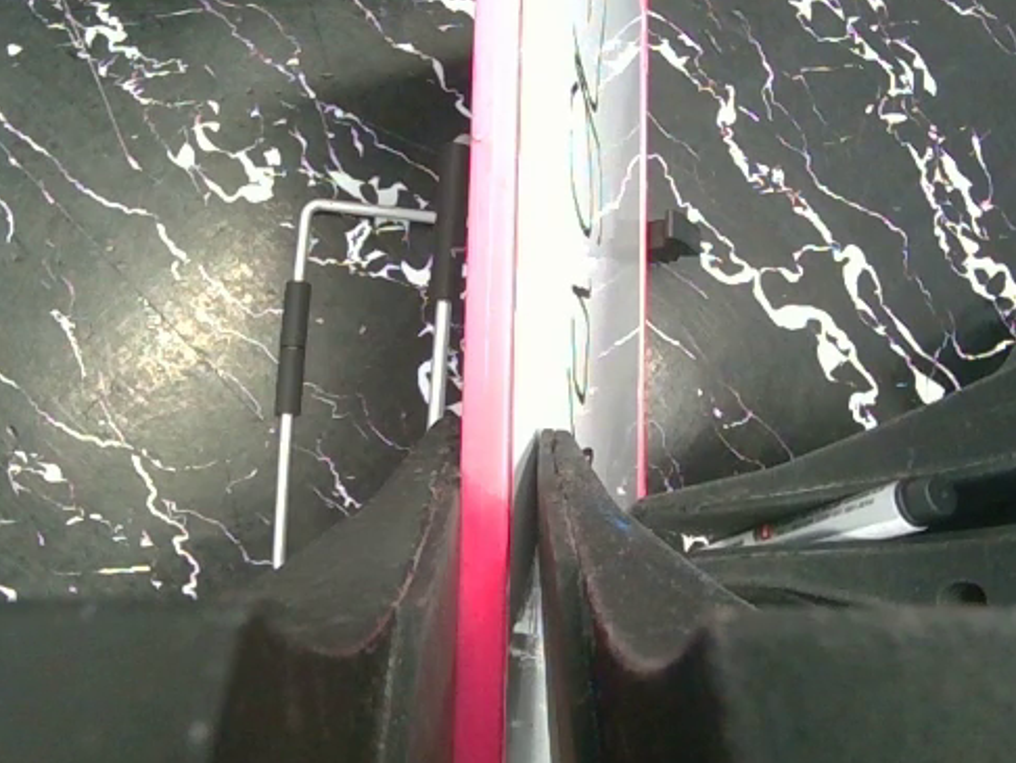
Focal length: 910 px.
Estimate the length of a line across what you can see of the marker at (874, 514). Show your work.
Real size ≈ 5.1 cm
Endpoints: (746, 547), (957, 494)
Size in pixels = sqrt((957 - 746)^2 + (547 - 494)^2) = 218 px
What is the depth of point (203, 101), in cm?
36.3
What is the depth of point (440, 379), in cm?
37.0
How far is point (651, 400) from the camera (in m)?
0.41
